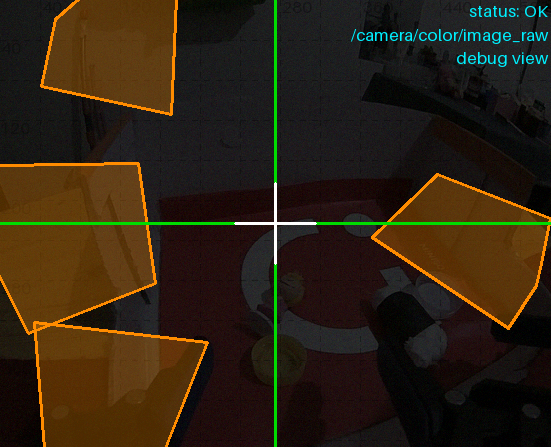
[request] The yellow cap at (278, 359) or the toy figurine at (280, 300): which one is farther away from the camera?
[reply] toy figurine
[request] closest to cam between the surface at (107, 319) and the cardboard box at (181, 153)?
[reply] surface at (107, 319)
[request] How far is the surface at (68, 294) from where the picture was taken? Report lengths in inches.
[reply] 7
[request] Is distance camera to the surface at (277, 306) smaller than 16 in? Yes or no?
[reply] Yes.
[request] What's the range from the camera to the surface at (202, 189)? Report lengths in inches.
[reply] 9
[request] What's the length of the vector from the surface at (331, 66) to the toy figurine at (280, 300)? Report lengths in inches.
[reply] 48
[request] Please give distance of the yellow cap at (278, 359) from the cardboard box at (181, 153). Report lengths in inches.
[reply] 7
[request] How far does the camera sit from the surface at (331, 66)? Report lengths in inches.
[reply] 44
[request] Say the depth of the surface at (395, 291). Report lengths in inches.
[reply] 7
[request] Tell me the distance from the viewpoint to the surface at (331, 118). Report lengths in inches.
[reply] 9
